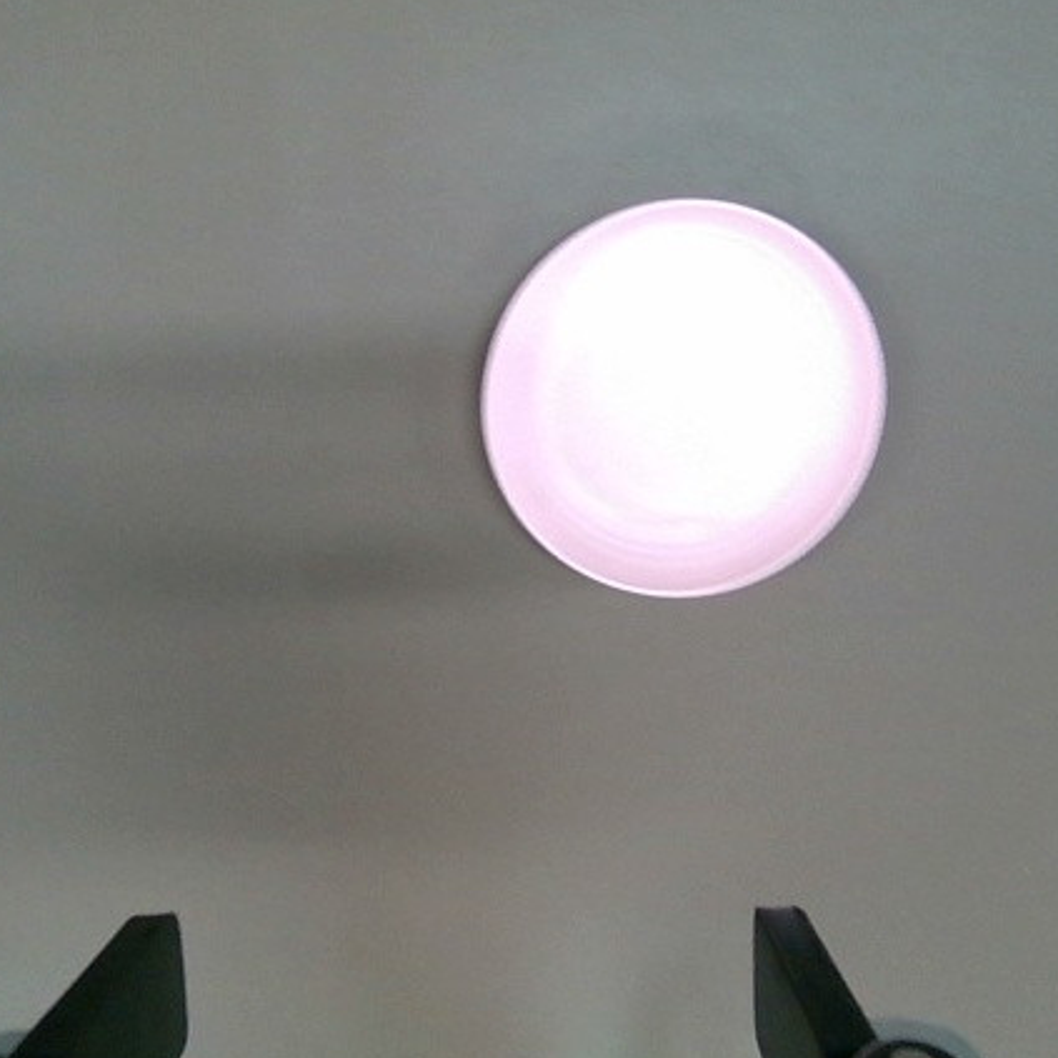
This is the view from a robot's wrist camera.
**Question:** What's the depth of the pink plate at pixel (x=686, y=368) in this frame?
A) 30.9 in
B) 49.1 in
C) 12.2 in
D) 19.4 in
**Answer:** D)

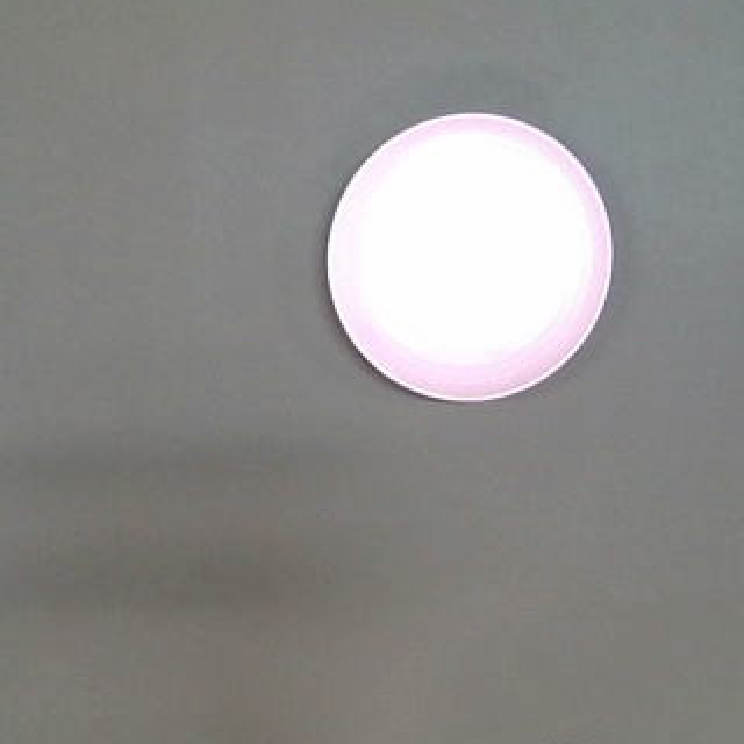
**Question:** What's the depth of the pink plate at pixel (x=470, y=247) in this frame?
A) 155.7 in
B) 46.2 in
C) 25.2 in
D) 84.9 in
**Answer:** C)

